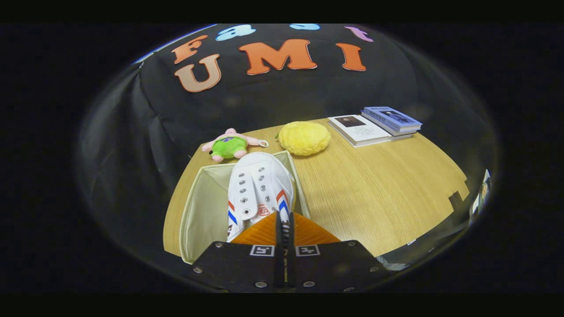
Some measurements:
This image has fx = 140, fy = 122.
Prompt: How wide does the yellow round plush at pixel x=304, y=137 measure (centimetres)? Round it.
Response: The estimated width of the yellow round plush at pixel x=304, y=137 is 16cm.

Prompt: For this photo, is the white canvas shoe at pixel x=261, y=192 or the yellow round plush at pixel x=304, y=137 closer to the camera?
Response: For the white canvas shoe at pixel x=261, y=192 versus the yellow round plush at pixel x=304, y=137, closer to the camera is the white canvas shoe.

